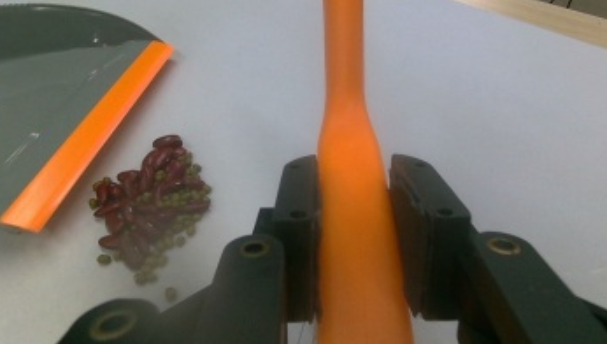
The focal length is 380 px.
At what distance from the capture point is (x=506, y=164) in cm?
20.6

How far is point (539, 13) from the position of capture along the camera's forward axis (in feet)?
1.17

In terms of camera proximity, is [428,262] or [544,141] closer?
[428,262]

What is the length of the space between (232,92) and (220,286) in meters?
0.22

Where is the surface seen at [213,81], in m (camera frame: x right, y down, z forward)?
(-0.065, -0.066, 0.277)

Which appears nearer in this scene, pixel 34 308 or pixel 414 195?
pixel 414 195

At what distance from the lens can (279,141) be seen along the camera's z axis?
23.1cm

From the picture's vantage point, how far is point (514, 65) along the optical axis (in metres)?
0.27

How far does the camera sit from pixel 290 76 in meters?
0.28

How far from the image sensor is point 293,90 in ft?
0.87

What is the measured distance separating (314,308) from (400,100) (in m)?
0.20

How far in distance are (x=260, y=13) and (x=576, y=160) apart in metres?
0.28

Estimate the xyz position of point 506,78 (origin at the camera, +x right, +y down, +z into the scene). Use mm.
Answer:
(142, -66, 259)

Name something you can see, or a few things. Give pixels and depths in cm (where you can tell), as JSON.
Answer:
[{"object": "dustpan", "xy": [27, 97], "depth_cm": 27.7}, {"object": "beans", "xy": [149, 206], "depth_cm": 20.1}, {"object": "brush handle", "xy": [348, 86]}]

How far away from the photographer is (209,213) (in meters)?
0.20

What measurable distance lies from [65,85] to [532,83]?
1.091 ft

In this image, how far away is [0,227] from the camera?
0.19 m

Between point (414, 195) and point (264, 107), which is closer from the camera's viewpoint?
point (414, 195)
